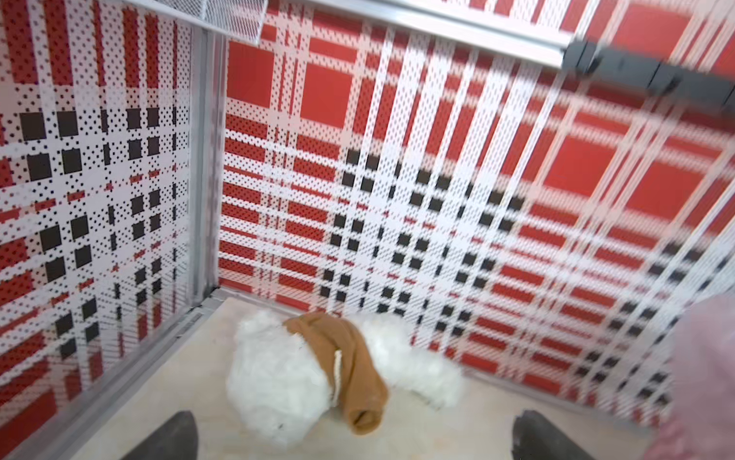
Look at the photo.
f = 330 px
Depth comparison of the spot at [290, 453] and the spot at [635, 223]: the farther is the spot at [635, 223].
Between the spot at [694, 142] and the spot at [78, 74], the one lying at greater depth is the spot at [694, 142].
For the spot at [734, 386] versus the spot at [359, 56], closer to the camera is the spot at [734, 386].
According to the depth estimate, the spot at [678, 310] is 51 cm from the camera.
